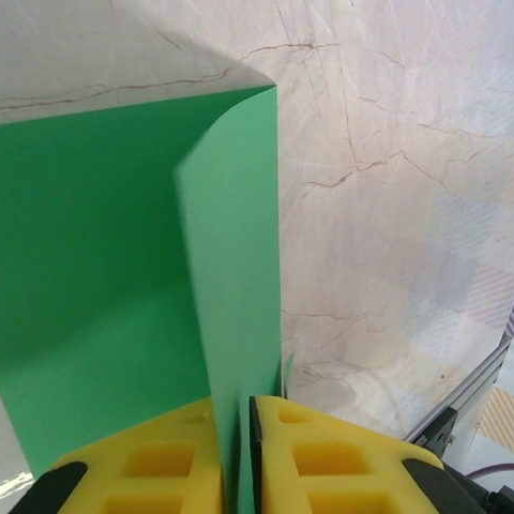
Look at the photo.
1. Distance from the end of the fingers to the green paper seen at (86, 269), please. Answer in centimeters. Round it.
5 centimetres
